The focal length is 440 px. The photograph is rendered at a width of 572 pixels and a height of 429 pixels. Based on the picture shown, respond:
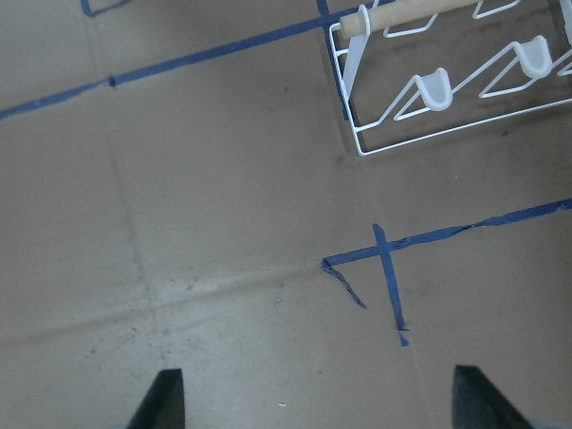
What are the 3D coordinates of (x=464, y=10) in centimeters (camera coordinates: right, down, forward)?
(17.9, -20.4, 44.0)

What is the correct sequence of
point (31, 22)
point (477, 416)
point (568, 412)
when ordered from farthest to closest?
1. point (31, 22)
2. point (568, 412)
3. point (477, 416)

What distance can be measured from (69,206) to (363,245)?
0.318 metres

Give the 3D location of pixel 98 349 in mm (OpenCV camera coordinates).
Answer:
(-205, 147, 477)

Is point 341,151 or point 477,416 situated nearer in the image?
point 477,416

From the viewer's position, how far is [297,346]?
461mm

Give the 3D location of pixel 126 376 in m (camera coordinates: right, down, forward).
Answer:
(-0.173, 0.176, 0.476)

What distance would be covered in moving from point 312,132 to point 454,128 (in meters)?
0.142

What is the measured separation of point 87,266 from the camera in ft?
1.561

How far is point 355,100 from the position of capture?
450 mm

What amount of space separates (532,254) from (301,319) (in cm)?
24.3

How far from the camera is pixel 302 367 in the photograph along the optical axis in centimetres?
46.1

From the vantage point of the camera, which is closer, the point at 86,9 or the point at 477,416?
the point at 477,416

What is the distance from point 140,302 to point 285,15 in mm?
338

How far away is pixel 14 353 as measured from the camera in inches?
19.07

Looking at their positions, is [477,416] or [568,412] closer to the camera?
[477,416]

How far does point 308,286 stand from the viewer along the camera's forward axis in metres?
0.459

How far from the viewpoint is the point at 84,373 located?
47.9 centimetres

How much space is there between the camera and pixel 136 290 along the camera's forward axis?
472 mm

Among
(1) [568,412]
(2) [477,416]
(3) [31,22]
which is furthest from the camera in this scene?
(3) [31,22]

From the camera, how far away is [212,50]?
0.460 metres

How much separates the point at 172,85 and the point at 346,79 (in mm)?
187

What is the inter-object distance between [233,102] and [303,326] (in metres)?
0.246
